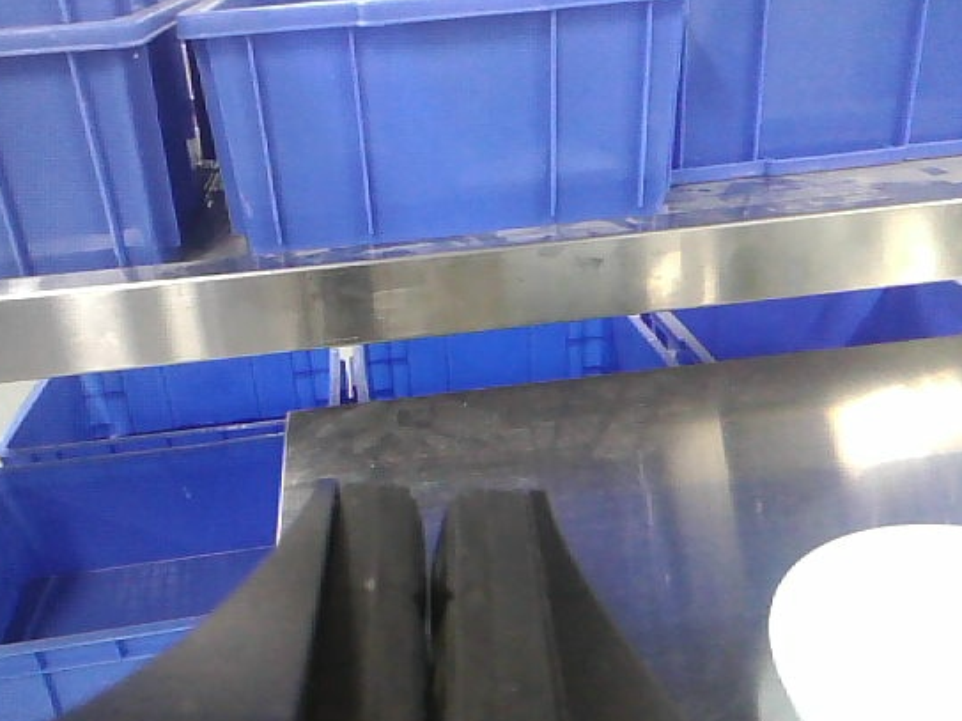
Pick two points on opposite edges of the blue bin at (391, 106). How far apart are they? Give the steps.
Physical span ≈ 32.6 cm
Edge pixels: (212, 124), (677, 79)
Span in the image = √((677 - 212)² + (124 - 79)²) = 467 px
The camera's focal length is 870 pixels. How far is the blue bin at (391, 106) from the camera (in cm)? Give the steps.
Depth = focal length · physical span / span in the image = 870 · 32.6 / 467 = 60.7 cm
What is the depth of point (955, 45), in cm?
71.9
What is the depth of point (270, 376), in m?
1.417
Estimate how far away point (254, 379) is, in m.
1.418
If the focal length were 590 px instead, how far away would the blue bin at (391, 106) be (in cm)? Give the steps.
Depth = focal length · physical span / span in the image = 590 · 32.6 / 467 = 41.2 cm
